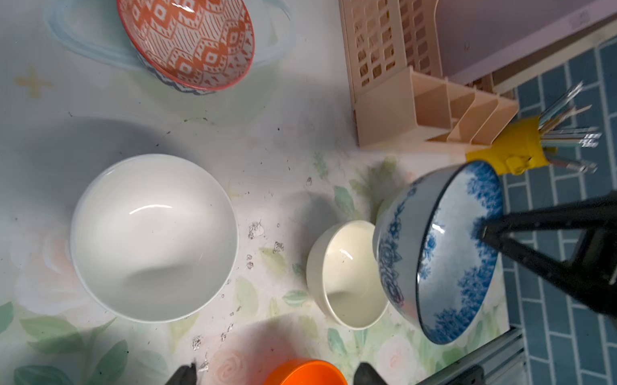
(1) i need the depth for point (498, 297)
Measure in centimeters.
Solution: 65.8
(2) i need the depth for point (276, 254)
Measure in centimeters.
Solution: 31.9
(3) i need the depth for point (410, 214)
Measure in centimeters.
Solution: 17.9
